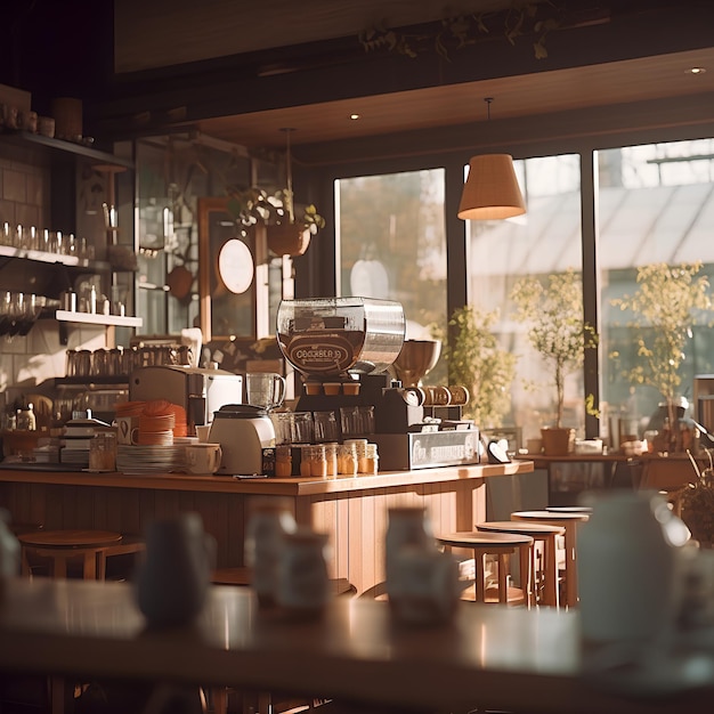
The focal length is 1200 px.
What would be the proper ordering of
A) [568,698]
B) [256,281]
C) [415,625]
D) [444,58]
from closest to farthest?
[568,698], [415,625], [444,58], [256,281]

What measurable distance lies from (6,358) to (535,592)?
138 inches

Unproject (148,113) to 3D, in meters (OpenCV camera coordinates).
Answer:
(-1.31, -1.53, 7.53)

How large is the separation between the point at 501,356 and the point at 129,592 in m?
5.74

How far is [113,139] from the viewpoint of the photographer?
7.71 metres

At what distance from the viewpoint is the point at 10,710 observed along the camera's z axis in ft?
15.6

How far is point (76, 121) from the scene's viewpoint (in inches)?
284

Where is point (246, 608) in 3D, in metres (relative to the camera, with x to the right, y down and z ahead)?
(-0.18, 0.40, 1.91)

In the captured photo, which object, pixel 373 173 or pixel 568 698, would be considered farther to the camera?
pixel 373 173

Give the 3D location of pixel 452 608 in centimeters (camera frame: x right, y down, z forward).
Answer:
(14, 37, 178)

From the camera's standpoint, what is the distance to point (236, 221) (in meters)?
7.96

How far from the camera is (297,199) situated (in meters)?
8.60

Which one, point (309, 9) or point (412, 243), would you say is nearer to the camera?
point (309, 9)

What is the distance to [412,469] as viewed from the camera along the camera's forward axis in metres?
4.95

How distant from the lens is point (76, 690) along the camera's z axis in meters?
4.63

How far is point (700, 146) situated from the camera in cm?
740

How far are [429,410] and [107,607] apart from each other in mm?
3487

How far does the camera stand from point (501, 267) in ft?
26.2

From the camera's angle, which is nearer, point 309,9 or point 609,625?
point 609,625

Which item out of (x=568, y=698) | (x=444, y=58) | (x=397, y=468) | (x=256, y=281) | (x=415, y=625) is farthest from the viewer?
(x=256, y=281)

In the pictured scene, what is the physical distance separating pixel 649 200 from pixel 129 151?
11.1ft

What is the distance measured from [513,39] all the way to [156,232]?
273 centimetres

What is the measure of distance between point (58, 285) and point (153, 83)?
144 cm
